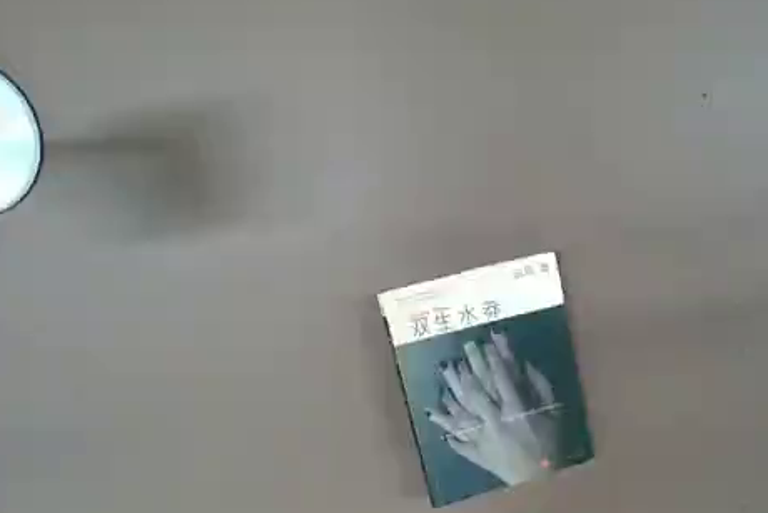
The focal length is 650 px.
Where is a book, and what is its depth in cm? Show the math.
Position in the image: (481, 336)
Opposite edges: (465, 271), (519, 481)
Size in the image = √((519 - 465)² + (481 - 271)²) = 217 px
True size ≈ 20.8 cm
Depth = focal length × true size / size in the image = 650 × 20.8 / 217 = 62.3 cm
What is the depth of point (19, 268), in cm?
61.1
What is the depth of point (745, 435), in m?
0.639
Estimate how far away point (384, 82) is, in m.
0.574
